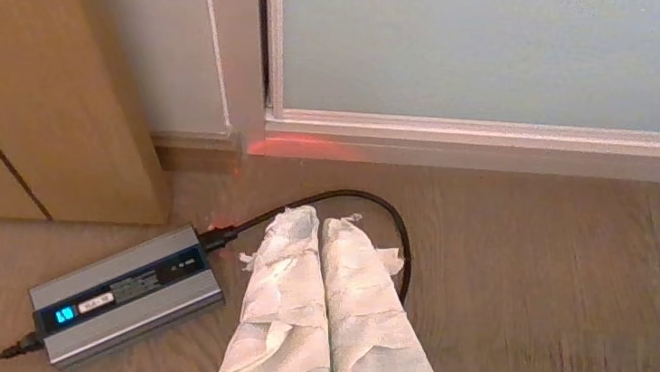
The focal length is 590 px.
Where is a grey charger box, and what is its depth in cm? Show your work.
Position in the image: (136, 290)
Edge pixels: (38, 333), (208, 263)
Span in pixels = √((208 − 38)² + (333 − 263)²) = 184 px
Physical span ≈ 21.4 cm
Depth = focal length × physical span / span in pixels = 590 × 21.4 / 184 = 68.6 cm
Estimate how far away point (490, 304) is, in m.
0.74
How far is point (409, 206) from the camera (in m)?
0.80
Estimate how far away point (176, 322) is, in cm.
72.4
